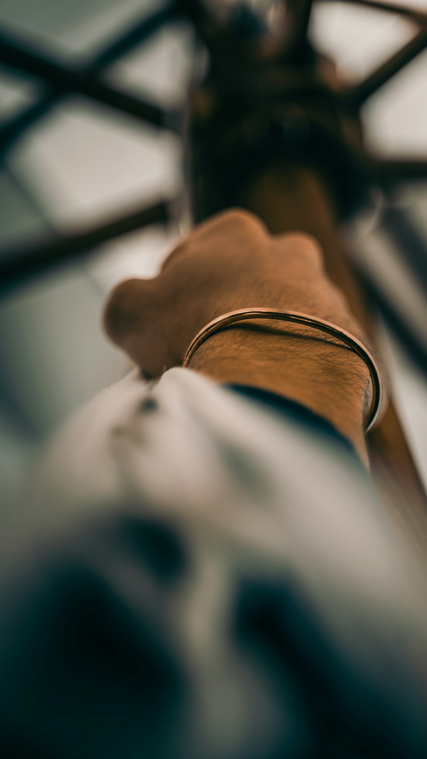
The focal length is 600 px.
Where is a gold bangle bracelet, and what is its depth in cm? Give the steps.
Position in the image: (307, 322)
Edges: (217, 316), (378, 371)
Apparent size = sqrt((378 - 217)^2 + (371 - 316)^2) = 170 px
True size: about 5.3 cm
Depth = focal length * true size / apparent size = 600 * 5.3 / 170 = 18.7 cm
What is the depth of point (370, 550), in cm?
14.9
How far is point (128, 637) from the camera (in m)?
0.12
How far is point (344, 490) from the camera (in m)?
0.16
